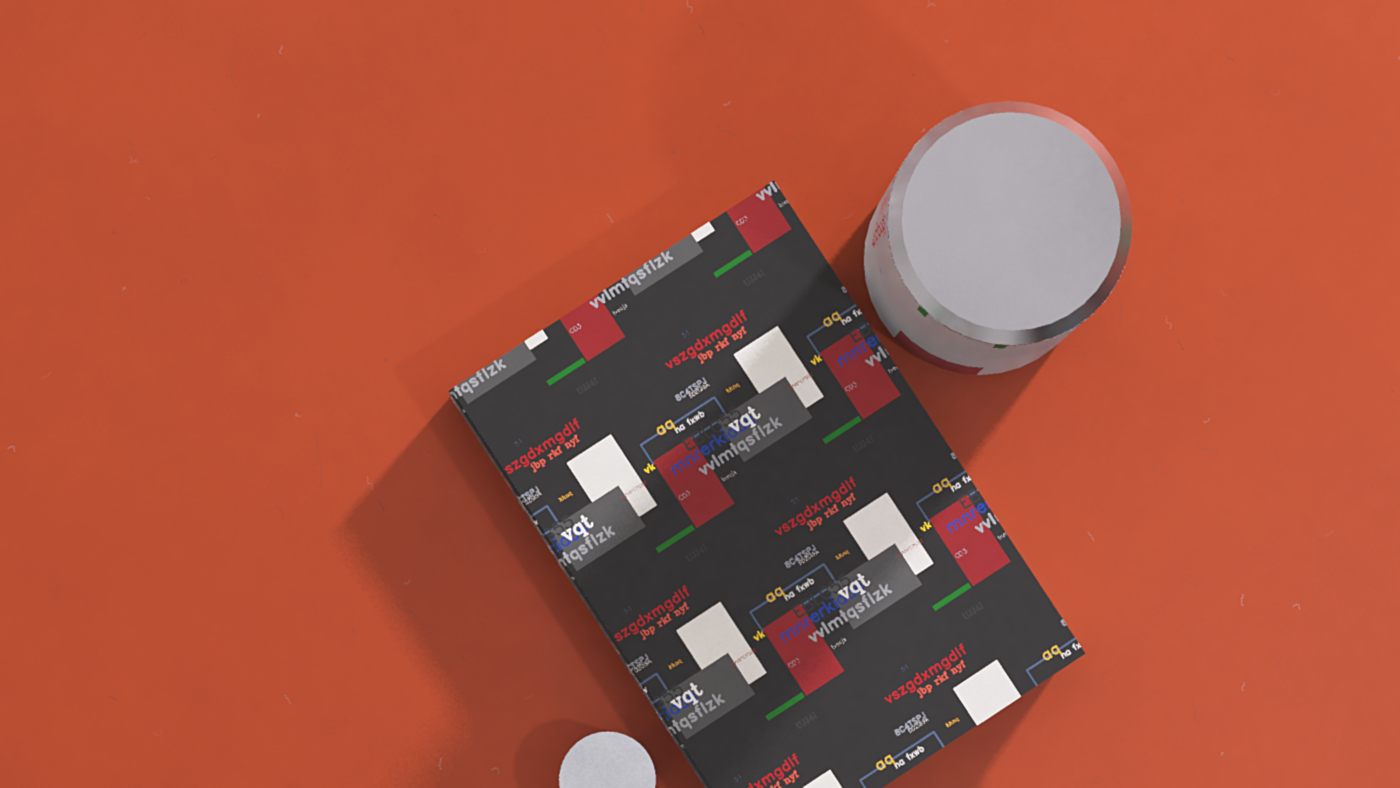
> Does the gap between the lens and the can @ x=997, y=237 exceed 70 cm?
A) No B) Yes
B
> Estimate how far from the lens point x=950, y=120 is.
A) 239 cm B) 139 cm C) 413 cm
B
> Please tell me the depth of the book @ x=765, y=514 as seen from the camera.
A) 146 cm B) 306 cm C) 641 cm D) 1345 cm
A
> How far is point x=378, y=351 from me, looking through this camera?
A) 148 cm B) 87 cm C) 51 cm D) 252 cm
A
> Work out how far point x=1211, y=175 is from the camera's viewpoint.
A) 238 cm B) 379 cm C) 94 cm D) 150 cm
D
> Depth estimate for point x=1370, y=352, please.
A) 232 cm B) 149 cm
B
> What distance is point x=963, y=707 from the camera at?
A) 269 cm B) 145 cm C) 925 cm D) 499 cm
B
